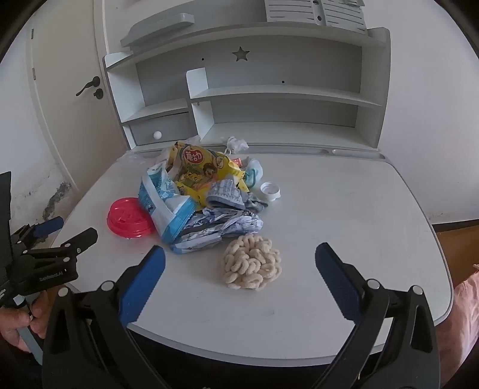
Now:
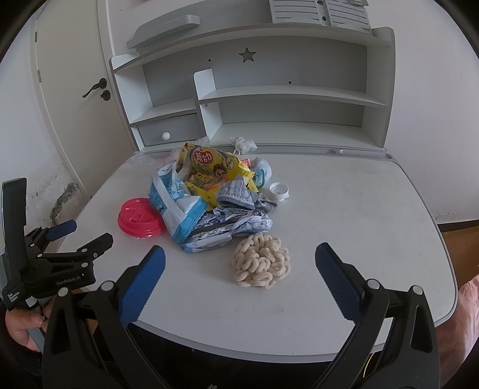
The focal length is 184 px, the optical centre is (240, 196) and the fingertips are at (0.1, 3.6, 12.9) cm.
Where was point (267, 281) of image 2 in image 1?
[258, 283]
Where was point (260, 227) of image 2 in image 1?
[250, 228]
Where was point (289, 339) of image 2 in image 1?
[281, 343]
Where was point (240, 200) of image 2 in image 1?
[230, 200]
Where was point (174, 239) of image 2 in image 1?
[163, 240]
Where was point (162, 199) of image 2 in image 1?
[151, 199]
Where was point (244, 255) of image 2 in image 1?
[234, 256]
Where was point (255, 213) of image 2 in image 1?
[245, 213]
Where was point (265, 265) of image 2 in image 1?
[255, 266]
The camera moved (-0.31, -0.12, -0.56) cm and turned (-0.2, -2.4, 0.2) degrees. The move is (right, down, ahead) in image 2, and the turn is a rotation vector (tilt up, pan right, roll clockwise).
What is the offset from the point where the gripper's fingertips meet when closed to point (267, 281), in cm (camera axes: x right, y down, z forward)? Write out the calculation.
Match in image 1: (258, 283)
Lens distortion: small
Corrected for the turn = (258, 283) rotated by (0.2, 2.4, -0.2) degrees = (266, 283)
Disparity in y = 283 - 281 = 2 px, too small to triangulate
Depth ≈ 18.0 cm
Right of the camera ≈ 2.9 cm
Down from the camera ≈ 9.1 cm
From the fingertips = (right, down, depth) - fingertips = (2.9, 9.1, 18.0) - (0.1, 3.6, 12.9) = (2.8, 5.5, 5.1) cm
Would the fingertips close on that exact spot? no
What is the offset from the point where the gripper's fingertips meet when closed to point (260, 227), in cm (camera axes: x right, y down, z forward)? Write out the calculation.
Match in image 1: (250, 228)
Lens distortion: small
Corrected for the turn = (250, 228) rotated by (0.2, 2.4, -0.2) degrees = (258, 227)
Disparity in x = 258 - 260 = -2 px, too small to triangulate
Depth ≈ 22.8 cm
Right of the camera = (x - centre x) * depth / focal length = (260 - 240) * 22.8 / 184 = 2.5 cm
Down from the camera = (y - centre y) * depth / focal length = (227 - 196) * 22.8 / 184 = 3.8 cm
From the fingertips = (right, down, depth) - fingertips = (2.5, 3.8, 22.8) - (0.1, 3.6, 12.9) = (2.4, 0.2, 9.9) cm
Would the fingertips close on that exact spot? no
